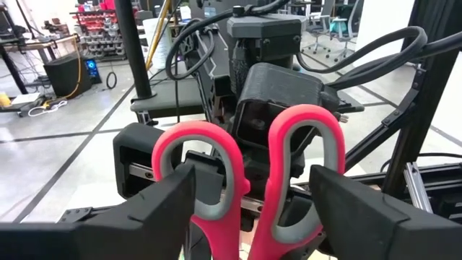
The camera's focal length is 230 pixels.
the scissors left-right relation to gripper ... right
